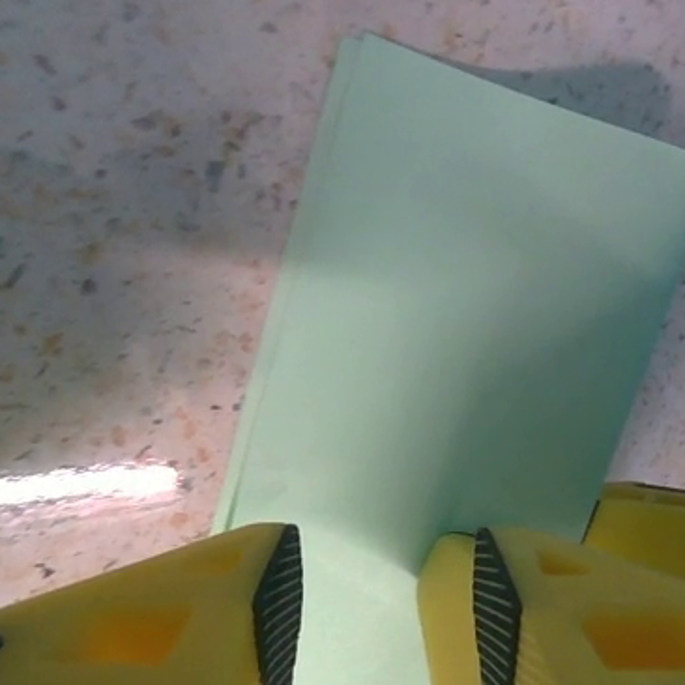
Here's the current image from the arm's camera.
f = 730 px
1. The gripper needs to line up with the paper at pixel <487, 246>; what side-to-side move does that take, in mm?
right by 18
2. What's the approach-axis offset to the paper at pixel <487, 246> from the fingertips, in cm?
5.9
